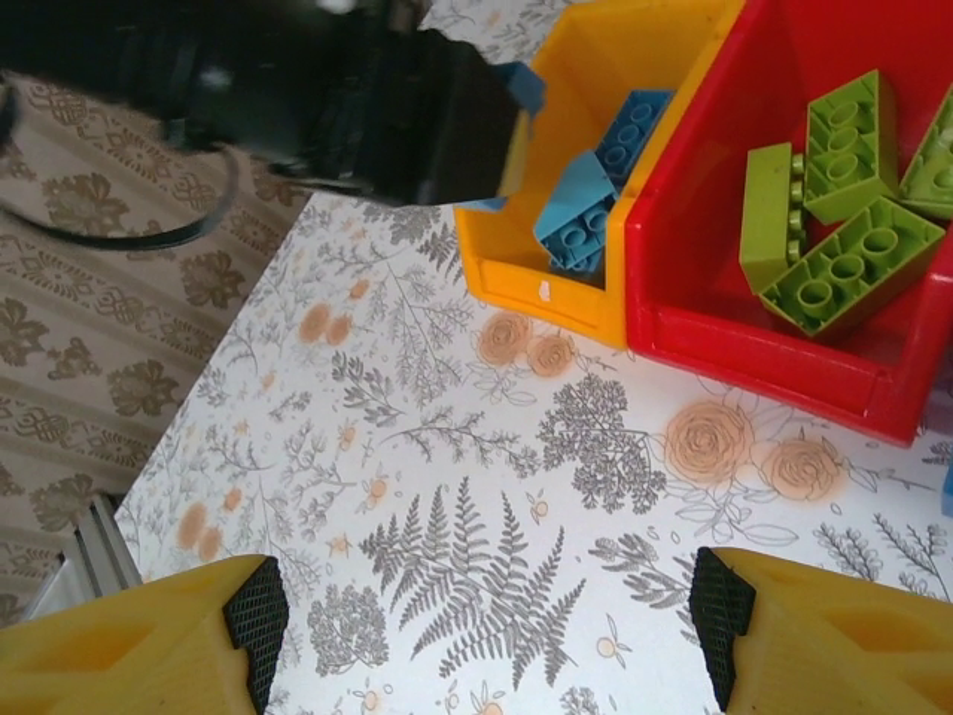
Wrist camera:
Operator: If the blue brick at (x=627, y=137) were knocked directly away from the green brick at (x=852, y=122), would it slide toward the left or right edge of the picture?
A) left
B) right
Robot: A
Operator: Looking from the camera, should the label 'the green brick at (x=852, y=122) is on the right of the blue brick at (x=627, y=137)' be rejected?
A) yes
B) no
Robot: B
